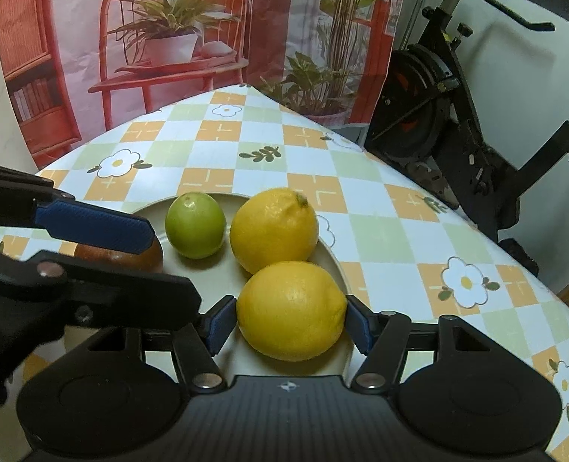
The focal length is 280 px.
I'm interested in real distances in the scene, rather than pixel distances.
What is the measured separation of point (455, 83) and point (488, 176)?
0.31 meters

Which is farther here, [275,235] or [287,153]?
[287,153]

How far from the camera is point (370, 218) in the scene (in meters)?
0.25

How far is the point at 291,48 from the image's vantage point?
2.249 feet

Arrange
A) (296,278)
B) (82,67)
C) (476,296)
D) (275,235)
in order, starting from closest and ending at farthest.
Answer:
(296,278), (275,235), (476,296), (82,67)

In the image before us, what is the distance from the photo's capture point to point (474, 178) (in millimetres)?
719

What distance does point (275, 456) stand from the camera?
0.04 meters

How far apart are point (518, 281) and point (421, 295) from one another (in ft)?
0.46

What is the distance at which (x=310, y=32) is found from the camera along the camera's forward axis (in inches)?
25.92

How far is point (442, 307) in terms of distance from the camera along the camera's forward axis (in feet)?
0.64

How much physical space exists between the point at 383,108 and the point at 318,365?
3.536 feet

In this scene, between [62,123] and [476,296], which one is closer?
[476,296]

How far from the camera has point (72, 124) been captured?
0.58 metres

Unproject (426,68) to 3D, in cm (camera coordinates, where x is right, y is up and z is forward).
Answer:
(47.8, 55.1, 73.4)

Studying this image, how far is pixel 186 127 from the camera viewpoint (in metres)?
0.33

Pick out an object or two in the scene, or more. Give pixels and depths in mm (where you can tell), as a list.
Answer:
- printed red backdrop (179,61): 603 mm
- green round fruit (195,225): 175 mm
- table (383,228): 246 mm
- beige plate (324,258): 187 mm
- red apple (140,260)

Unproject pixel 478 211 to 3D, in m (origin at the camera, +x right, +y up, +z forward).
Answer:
(0.609, 0.062, 0.725)

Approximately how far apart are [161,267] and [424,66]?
0.99m
